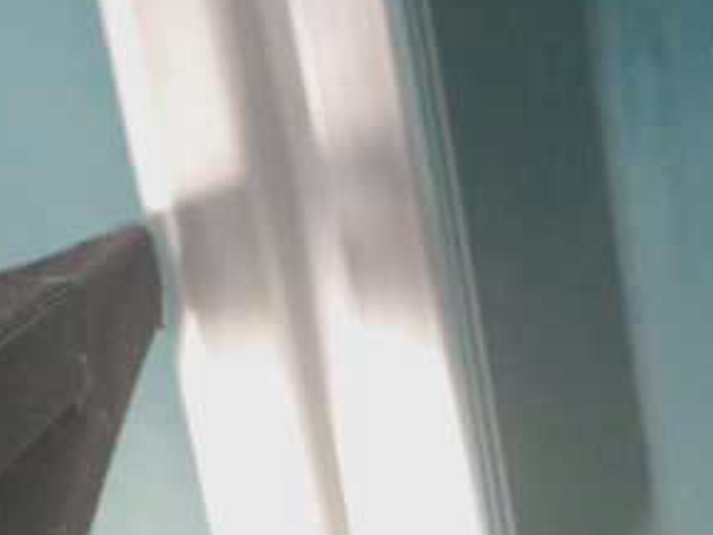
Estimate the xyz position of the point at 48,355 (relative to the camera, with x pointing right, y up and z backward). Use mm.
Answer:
(-24, -7, -129)

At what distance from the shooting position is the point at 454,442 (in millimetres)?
173

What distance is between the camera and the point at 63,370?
13.3cm

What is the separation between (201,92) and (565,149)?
0.077 m

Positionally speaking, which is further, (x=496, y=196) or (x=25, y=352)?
(x=496, y=196)

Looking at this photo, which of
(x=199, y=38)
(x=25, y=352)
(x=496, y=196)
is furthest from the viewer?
(x=496, y=196)

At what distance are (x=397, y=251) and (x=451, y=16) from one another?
0.208 ft

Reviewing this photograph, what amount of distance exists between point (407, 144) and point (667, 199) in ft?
0.235

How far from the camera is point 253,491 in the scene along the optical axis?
0.567ft

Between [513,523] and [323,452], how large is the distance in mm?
73

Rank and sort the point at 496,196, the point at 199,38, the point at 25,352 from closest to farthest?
1. the point at 25,352
2. the point at 199,38
3. the point at 496,196

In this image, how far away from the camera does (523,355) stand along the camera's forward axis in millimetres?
232

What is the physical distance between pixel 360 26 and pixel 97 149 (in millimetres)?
78

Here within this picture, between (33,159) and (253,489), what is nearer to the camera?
(253,489)

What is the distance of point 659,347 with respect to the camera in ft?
0.756

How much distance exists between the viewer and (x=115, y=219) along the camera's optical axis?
23.4cm

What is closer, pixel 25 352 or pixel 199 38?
pixel 25 352

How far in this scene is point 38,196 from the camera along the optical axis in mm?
234

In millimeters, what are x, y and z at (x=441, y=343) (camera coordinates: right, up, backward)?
(9, -8, -170)

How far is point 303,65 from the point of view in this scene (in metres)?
0.164

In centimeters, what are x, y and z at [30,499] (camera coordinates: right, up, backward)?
(-2.6, -1.9, -13.2)

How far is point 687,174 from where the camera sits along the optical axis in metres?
0.224
